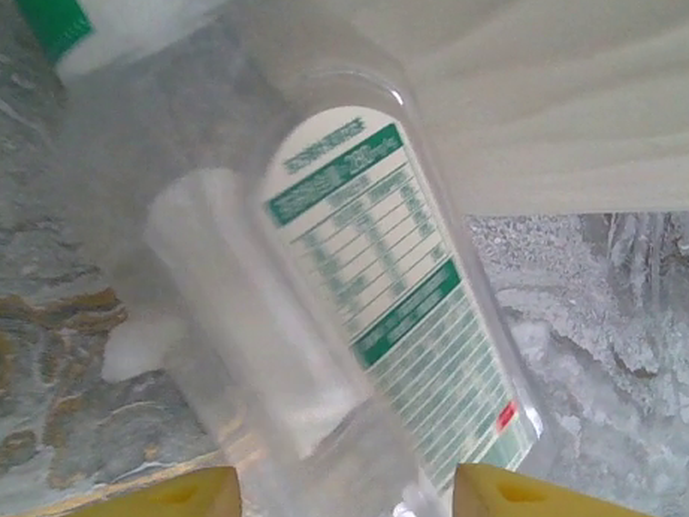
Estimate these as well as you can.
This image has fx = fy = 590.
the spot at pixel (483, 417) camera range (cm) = 11
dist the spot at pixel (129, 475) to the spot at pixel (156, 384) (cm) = 2
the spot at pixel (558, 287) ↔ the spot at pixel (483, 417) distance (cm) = 12
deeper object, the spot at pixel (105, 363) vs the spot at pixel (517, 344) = spot at pixel (517, 344)
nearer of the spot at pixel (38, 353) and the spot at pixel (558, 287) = spot at pixel (38, 353)
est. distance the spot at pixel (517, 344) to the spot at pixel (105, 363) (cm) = 14
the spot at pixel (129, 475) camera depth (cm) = 13
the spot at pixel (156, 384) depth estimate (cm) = 13
